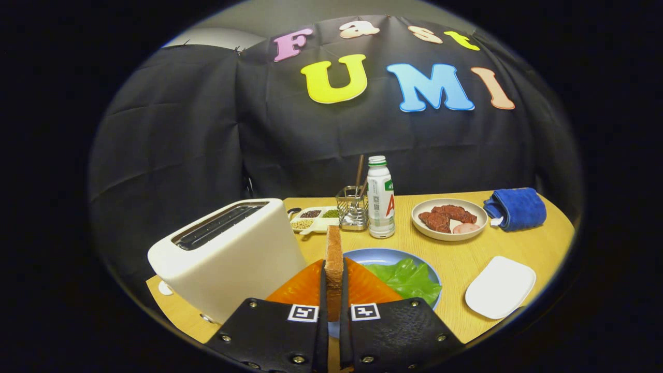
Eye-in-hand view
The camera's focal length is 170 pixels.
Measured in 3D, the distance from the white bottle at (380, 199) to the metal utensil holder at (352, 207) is 10 cm.
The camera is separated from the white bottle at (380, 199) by 34 cm.
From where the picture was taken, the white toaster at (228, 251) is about 13 cm away.
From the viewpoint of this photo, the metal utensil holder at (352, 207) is 42 cm away.
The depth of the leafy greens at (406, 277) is 20 cm.
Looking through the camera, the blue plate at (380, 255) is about 28 cm away.
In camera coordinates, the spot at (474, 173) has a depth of 55 cm.
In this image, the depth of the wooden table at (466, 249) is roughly 24 cm.
